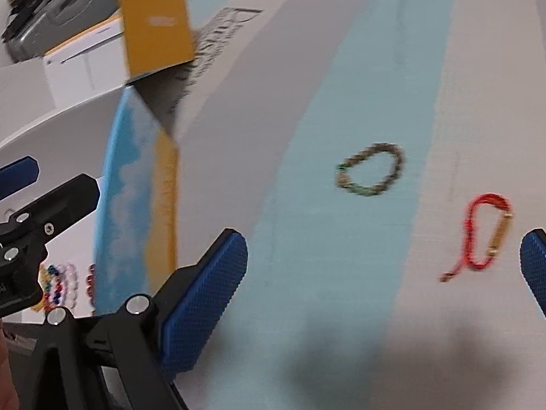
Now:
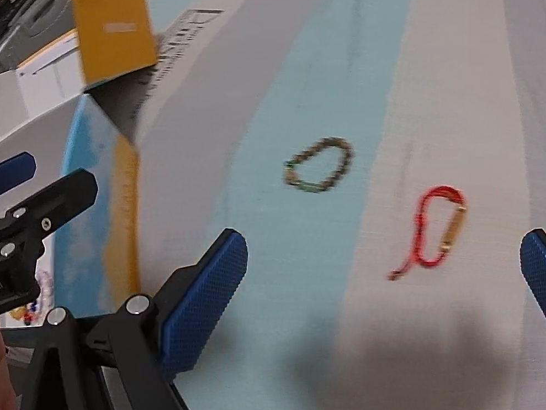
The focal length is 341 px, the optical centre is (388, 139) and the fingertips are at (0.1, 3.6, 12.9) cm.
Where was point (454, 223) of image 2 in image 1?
[500, 229]
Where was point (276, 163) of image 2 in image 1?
[328, 166]
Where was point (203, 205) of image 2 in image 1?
[250, 205]
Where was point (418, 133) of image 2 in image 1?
[464, 142]
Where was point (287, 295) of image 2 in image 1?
[339, 295]
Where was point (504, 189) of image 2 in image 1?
[545, 199]
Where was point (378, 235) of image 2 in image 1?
[430, 238]
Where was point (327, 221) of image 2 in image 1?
[380, 224]
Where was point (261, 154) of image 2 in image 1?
[310, 157]
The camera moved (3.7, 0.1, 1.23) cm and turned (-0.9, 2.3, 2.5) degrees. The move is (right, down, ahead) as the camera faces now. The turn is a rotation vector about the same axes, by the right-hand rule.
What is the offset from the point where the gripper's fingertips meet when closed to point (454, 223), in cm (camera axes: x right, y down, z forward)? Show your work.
In image 1: (500, 229)
Lens distortion: too large to triangulate
Depth by eye ≈ 27.7 cm
Right of the camera ≈ 5.5 cm
Down from the camera ≈ 7.1 cm
Offset = (right, down, depth) - fingertips = (5.5, 7.1, 27.7) - (0.1, 3.6, 12.9) = (5.4, 3.5, 14.8) cm
Would closing now pinch that exact spot? no
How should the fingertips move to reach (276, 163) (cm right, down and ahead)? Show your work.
In image 1: (328, 166)
Lens distortion: too large to triangulate
Depth by eye ≈ 32.4 cm
Right of the camera ≈ -11.0 cm
Down from the camera ≈ 2.4 cm
Offset = (right, down, depth) - fingertips = (-11.0, 2.4, 32.4) - (0.1, 3.6, 12.9) = (-11.1, -1.2, 19.5) cm
Would closing now pinch that exact spot? no
